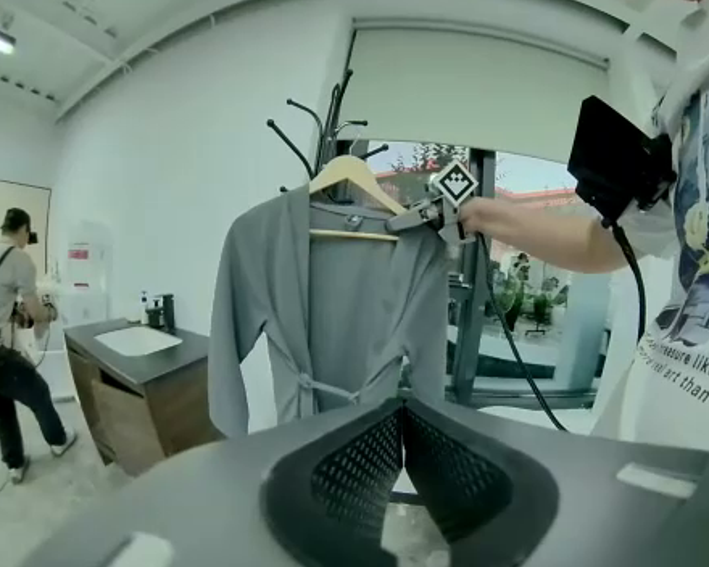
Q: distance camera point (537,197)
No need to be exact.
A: 97 centimetres
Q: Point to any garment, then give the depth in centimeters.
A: (323,310), 51 centimetres
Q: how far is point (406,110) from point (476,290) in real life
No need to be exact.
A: 95 centimetres
